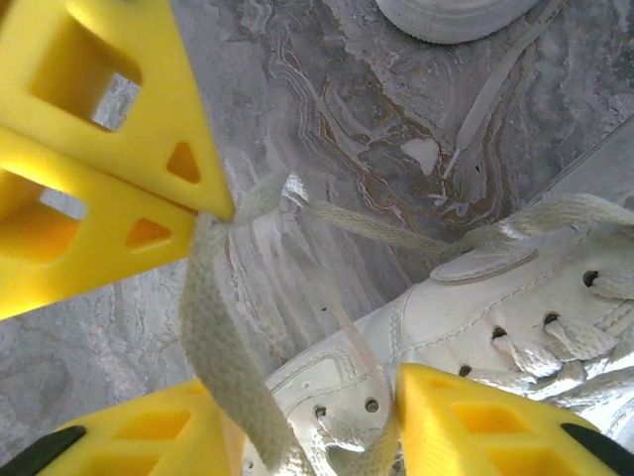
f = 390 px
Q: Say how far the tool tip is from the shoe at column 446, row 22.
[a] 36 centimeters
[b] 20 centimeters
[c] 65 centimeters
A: b
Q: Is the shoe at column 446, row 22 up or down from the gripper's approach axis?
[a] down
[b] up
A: b
